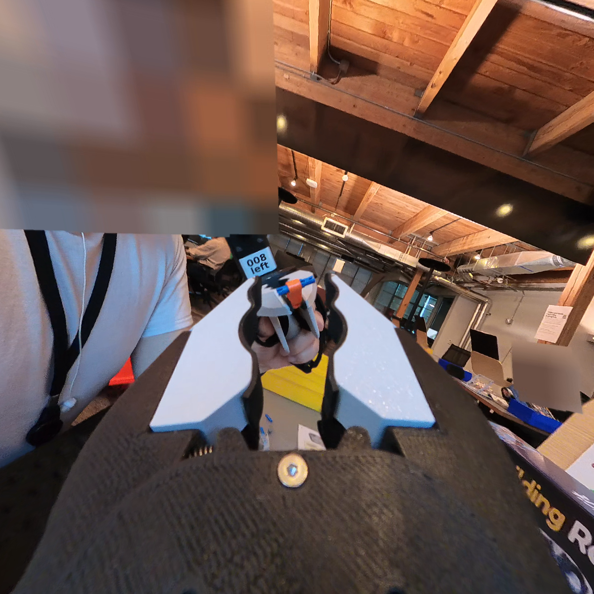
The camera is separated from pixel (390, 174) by 9.3 ft.
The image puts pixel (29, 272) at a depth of 0.8 ft.
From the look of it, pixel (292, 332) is 0.8 ft from the camera.
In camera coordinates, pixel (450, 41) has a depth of 7.2 ft.
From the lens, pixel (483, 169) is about 9.0 ft away.
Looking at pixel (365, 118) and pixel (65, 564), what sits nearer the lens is pixel (65, 564).
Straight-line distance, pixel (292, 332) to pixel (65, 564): 0.7 ft.
